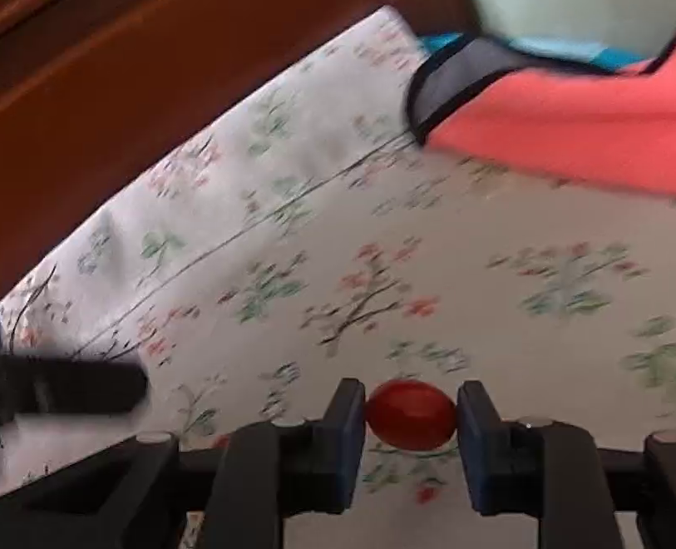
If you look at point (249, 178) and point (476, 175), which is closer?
point (476, 175)

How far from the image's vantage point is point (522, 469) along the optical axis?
0.300ft

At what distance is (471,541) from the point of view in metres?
0.16

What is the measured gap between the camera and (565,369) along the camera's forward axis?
0.617 ft

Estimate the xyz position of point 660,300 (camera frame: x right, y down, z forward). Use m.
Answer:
(0.110, 0.010, 0.193)

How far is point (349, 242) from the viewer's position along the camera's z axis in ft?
0.91

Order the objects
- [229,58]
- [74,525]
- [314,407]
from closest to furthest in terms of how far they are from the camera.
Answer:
1. [74,525]
2. [314,407]
3. [229,58]

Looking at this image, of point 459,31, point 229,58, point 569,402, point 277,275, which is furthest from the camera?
point 459,31

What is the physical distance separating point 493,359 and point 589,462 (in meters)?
0.12

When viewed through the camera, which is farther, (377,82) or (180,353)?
(377,82)

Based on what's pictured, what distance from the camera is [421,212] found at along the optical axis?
0.895 ft

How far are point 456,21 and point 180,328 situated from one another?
29.4cm

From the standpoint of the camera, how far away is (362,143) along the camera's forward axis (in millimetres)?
337

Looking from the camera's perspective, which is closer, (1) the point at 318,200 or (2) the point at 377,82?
(1) the point at 318,200

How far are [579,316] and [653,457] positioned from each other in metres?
0.13

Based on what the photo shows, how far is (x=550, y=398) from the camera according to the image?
0.600 ft

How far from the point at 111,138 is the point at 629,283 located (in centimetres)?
26.4

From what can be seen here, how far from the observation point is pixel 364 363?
22.0cm

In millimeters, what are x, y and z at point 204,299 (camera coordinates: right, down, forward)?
(-62, 12, 282)

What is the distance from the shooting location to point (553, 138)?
25.0cm

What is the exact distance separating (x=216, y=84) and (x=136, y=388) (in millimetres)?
227

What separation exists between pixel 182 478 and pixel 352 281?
170 mm

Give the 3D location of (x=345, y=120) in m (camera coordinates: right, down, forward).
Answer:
(0.003, -0.087, 0.343)
